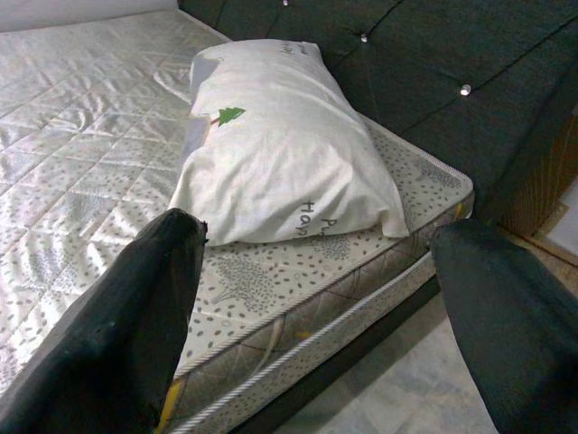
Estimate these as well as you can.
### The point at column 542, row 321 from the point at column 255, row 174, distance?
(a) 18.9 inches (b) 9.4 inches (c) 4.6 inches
(a) 18.9 inches

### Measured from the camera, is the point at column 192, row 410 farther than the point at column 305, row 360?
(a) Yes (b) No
(b) No

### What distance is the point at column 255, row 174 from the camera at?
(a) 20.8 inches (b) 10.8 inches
(a) 20.8 inches

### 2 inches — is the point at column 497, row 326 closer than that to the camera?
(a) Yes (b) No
(b) No

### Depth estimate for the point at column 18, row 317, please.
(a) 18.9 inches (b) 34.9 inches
(a) 18.9 inches

